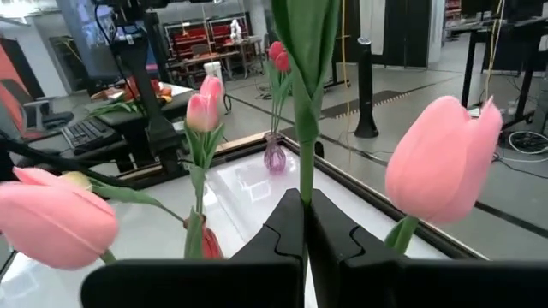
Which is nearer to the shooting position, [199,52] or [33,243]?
[33,243]

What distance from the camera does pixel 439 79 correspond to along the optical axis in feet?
16.164

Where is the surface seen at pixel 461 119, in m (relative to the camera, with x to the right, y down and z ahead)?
(0.063, -0.012, 0.095)

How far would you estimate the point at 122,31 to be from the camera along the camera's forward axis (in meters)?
0.684

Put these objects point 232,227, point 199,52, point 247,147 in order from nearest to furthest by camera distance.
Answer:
point 232,227 < point 247,147 < point 199,52

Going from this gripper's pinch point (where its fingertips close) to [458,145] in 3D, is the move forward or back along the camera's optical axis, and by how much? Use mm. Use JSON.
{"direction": "back", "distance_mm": 18}

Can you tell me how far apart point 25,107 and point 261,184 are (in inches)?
155.47

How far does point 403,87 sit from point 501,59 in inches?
84.19

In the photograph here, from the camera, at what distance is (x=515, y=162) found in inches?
88.70

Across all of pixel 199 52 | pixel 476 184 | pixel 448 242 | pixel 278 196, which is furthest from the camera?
pixel 199 52

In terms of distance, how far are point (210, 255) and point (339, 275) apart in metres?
0.432

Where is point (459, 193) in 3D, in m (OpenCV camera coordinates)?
(0.061, 0.013, 0.092)

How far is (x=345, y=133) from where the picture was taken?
3375mm

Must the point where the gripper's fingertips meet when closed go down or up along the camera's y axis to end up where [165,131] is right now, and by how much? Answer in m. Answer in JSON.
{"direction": "up", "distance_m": 0.084}

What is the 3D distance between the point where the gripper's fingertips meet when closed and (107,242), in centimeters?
8.9

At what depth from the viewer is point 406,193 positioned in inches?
3.94

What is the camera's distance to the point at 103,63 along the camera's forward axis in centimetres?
124.6

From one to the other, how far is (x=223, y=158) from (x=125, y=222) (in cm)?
34.5

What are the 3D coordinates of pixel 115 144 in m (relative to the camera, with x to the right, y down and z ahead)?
(-0.614, -0.040, 1.042)

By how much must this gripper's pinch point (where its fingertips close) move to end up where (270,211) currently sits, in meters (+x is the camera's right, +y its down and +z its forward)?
(-0.026, 0.111, 0.519)

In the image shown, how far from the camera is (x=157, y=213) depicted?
2.238 ft

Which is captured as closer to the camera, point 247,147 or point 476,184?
point 476,184

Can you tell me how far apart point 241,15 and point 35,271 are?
5912mm

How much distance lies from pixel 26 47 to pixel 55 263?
5.631m

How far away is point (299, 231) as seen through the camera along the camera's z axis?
0.231ft

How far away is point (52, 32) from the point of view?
13.714 ft

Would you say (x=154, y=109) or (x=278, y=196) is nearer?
(x=278, y=196)
